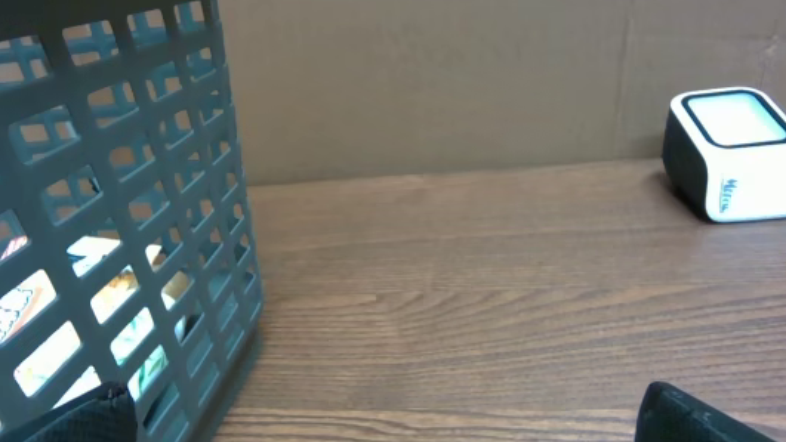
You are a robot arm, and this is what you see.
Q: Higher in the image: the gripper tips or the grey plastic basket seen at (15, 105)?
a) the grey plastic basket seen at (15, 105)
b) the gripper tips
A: a
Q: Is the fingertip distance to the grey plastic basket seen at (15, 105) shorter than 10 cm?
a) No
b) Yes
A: a
